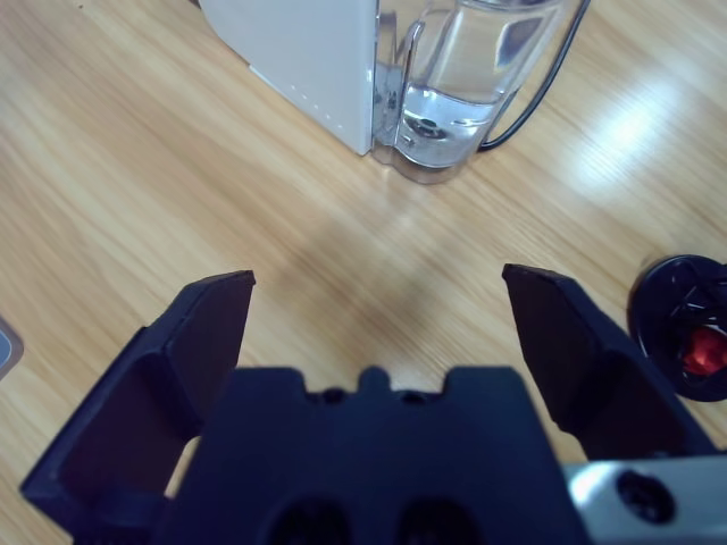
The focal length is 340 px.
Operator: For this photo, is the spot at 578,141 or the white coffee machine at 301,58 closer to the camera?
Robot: the white coffee machine at 301,58
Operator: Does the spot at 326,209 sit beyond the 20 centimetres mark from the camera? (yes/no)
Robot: yes
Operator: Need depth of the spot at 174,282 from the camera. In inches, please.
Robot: 9.6 inches
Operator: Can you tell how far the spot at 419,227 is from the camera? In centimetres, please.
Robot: 25.9 centimetres
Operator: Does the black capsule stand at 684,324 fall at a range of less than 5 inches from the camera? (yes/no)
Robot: no
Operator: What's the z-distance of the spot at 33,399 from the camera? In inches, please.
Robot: 8.8 inches
